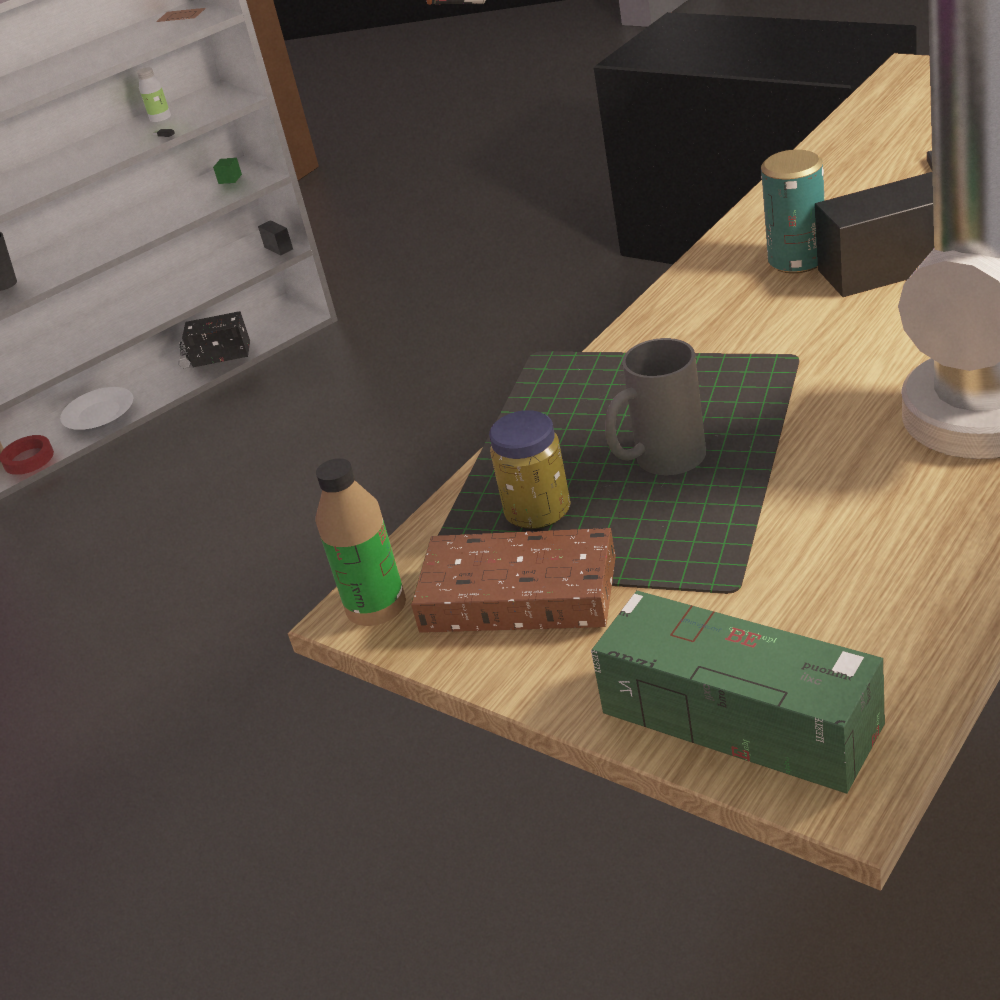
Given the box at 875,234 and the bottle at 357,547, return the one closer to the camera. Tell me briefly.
The nearer one is the bottle.

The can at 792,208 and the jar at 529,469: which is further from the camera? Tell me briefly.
The can is deeper.

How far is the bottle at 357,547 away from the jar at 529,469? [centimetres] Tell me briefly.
Approximately 17 centimetres.

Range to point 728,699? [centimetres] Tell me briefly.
Around 102 centimetres.

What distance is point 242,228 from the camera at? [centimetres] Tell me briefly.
The depth is 310 centimetres.

